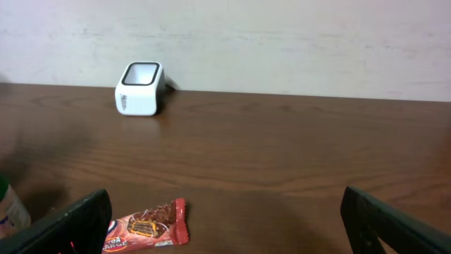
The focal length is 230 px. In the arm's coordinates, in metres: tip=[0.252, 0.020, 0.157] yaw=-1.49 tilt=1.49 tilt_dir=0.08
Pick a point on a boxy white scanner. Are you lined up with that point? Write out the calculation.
Boxy white scanner: at (139, 88)
Spot straight below the gripper: below the picture
Gap right in the picture ≈ -0.176 m
Gap up in the picture ≈ 0.381 m
Picture right, in the arm's axes = (cos(yaw), sin(yaw)) = (cos(-1.49), sin(-1.49)) = (0.081, -0.997)
Picture up, in the arm's axes = (-sin(yaw), cos(yaw)) = (0.997, 0.081)
Move = gap right × picture right + gap up × picture up = -0.176 × (0.081, -0.997) + 0.381 × (0.997, 0.081) = (0.366, 0.206) m
Target = tip + move = (0.252, 0.020) + (0.366, 0.206) = (0.618, 0.226) m
Distance to move = √(0.366² + 0.206²) = 0.420 m
Lined up (within 0.02 m)? 0.420 ≥ 0.02, so no
